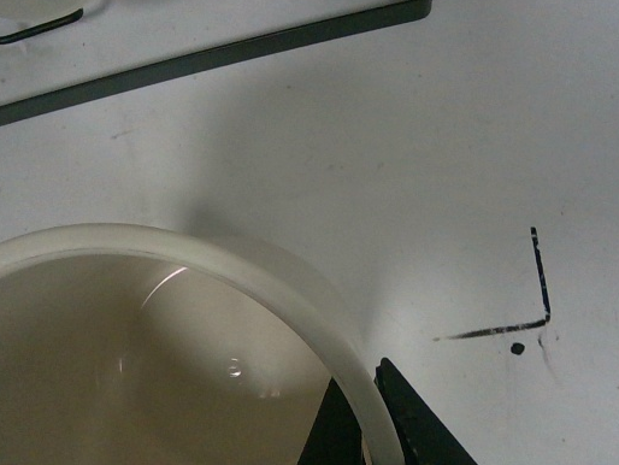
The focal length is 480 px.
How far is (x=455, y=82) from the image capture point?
189 millimetres

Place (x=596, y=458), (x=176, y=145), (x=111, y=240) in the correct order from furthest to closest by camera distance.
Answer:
(x=176, y=145) > (x=596, y=458) > (x=111, y=240)

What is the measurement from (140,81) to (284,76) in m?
0.063

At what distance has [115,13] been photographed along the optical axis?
0.698 ft

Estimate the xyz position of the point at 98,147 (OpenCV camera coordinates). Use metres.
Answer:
(-0.093, -0.037, 0.211)

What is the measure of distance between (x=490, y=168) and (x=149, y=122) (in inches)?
5.57

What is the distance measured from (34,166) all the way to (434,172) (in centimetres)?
17.4

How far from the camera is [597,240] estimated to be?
176mm

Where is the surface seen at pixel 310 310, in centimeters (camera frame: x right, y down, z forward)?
(0.0, 1.2, 7.2)

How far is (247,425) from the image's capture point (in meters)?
0.156

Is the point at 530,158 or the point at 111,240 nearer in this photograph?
the point at 111,240

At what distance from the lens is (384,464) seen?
72 millimetres

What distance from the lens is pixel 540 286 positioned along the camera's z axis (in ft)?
0.583

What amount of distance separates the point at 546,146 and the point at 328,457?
15.7cm

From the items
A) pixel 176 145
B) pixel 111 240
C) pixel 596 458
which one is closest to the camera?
pixel 111 240

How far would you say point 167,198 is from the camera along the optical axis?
0.667ft

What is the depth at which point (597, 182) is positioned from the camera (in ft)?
0.584

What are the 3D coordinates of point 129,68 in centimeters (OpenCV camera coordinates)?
(-7.8, -7.1, 21.0)

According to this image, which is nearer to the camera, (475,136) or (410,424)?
(410,424)

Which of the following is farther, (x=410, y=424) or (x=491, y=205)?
(x=491, y=205)

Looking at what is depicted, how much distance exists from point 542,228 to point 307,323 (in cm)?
13.9

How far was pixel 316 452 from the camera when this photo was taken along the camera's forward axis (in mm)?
69

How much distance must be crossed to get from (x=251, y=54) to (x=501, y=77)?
0.100 m
